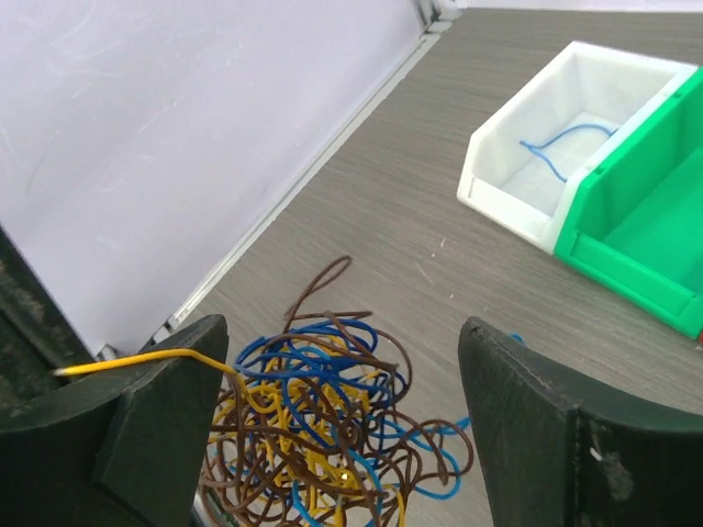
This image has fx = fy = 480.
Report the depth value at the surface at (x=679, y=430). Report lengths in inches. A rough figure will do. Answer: About 2 in from the camera.
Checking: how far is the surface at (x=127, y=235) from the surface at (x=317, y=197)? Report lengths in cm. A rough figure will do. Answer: It comes to 26 cm.
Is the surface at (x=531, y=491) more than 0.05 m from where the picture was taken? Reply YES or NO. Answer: YES.
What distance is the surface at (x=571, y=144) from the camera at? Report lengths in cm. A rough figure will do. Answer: It's roughly 49 cm from the lens.
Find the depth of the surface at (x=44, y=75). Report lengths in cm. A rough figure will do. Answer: 50 cm.
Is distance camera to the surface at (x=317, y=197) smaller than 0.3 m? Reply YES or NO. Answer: NO.
